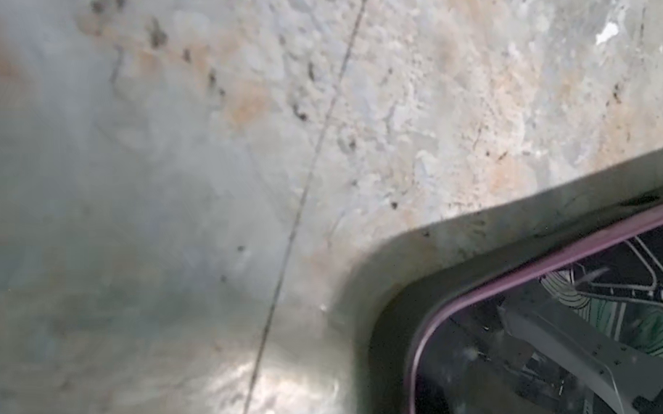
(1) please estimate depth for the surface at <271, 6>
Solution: 0.080 meters
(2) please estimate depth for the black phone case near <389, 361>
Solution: 0.092 meters
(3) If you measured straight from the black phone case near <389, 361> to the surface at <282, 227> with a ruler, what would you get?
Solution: 0.031 meters
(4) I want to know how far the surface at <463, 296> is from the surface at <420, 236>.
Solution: 0.015 meters
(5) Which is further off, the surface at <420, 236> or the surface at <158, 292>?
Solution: the surface at <420, 236>
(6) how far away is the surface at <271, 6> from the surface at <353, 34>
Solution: 0.015 meters
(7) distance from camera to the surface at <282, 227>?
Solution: 0.085 meters
